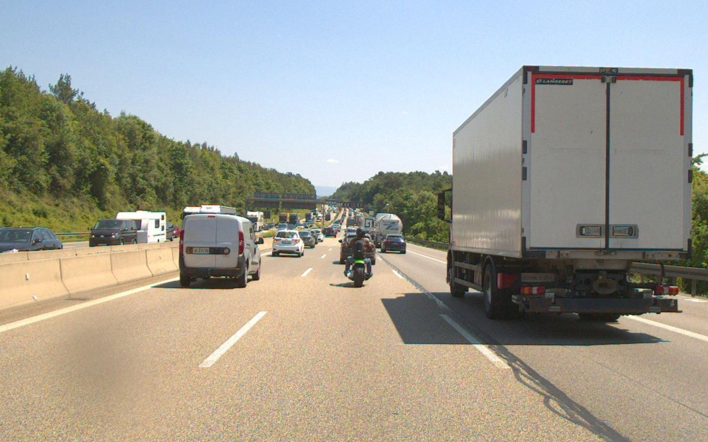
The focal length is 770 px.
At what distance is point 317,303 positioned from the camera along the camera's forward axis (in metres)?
16.4

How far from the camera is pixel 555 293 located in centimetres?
1105

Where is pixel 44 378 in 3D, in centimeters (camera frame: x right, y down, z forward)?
(-312, 152, 784)

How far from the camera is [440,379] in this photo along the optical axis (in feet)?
26.6

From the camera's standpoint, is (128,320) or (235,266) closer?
(128,320)

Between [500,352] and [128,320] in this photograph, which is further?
[128,320]

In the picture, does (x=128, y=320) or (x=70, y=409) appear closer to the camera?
(x=70, y=409)

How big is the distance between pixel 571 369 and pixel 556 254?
8.20ft

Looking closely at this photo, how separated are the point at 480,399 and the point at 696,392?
225 cm

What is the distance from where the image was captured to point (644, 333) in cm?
1201

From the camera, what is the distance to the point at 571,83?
11.0 meters

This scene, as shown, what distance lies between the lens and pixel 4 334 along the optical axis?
1109 centimetres

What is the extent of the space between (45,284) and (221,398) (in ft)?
33.2

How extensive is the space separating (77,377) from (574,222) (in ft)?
22.4

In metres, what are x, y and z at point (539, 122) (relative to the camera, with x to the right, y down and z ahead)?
(2.65, -1.34, 10.89)

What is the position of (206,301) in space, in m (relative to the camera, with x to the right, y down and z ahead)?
(-3.16, 1.64, 16.54)

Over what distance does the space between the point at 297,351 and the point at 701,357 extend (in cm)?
513

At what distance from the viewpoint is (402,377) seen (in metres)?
8.14

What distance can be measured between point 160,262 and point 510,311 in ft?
49.0

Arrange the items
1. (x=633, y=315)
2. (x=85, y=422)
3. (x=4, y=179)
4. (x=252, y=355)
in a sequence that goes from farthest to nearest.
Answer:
(x=4, y=179) → (x=633, y=315) → (x=252, y=355) → (x=85, y=422)

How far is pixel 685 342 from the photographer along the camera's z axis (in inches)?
430

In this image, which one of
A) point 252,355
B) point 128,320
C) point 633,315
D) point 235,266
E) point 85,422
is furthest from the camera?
point 235,266

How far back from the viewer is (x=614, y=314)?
446 inches
